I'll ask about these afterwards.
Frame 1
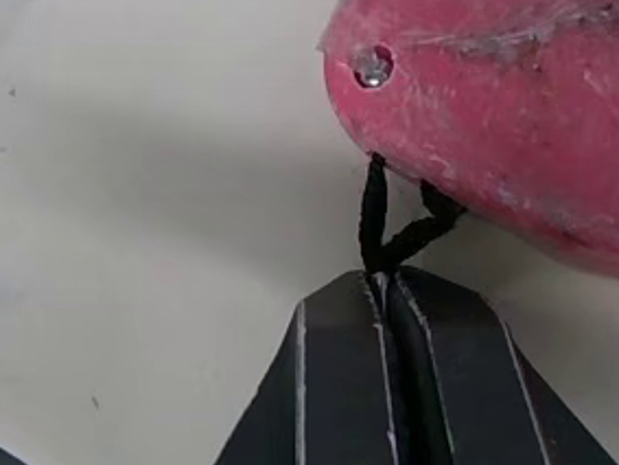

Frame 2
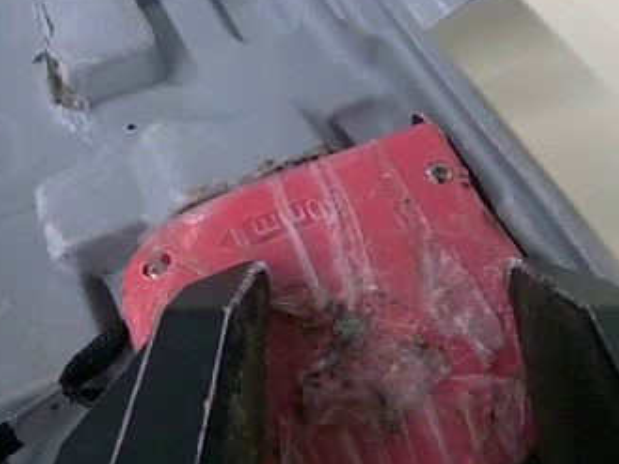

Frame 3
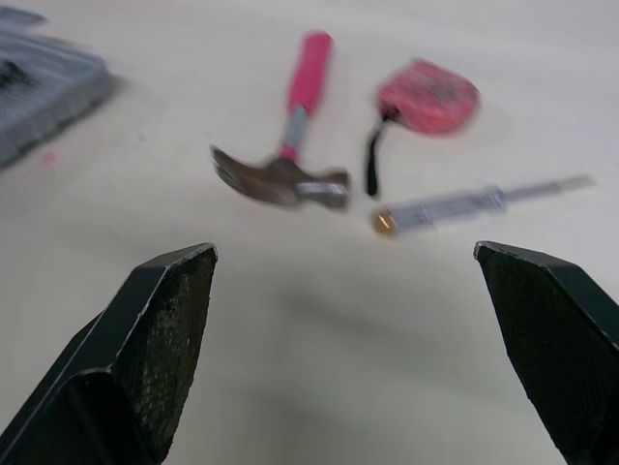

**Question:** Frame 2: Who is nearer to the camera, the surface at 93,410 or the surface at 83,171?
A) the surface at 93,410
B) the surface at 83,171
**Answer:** A

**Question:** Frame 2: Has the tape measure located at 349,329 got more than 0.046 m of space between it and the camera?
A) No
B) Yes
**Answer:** B

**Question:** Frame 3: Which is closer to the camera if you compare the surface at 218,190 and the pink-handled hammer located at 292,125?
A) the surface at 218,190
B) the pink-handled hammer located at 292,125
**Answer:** A

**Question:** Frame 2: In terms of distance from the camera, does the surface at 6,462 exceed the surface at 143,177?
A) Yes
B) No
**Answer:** B

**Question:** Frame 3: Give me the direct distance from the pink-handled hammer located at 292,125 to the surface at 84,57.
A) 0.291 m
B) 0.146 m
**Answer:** B

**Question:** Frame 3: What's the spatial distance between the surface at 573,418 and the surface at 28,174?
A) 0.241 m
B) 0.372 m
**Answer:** A

